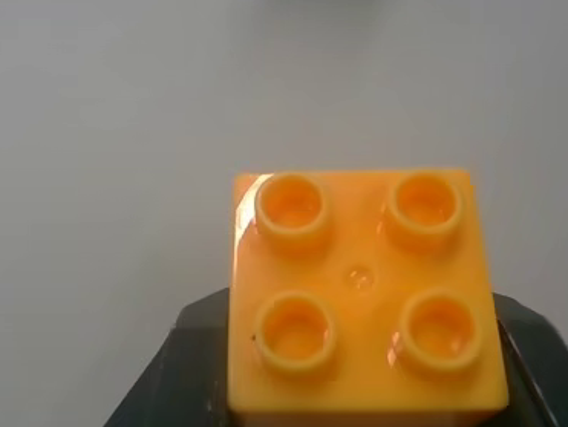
- the surface at (447,294) distance from viewpoint: 0.070 meters
- the surface at (473,331) observed depth: 0.069 meters
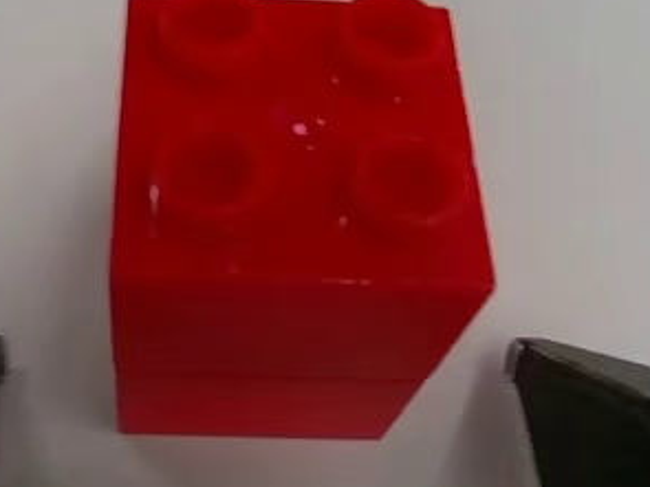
- the surface at (234,3) distance from viewpoint: 0.084 meters
- the surface at (534,477) observed depth: 0.105 meters
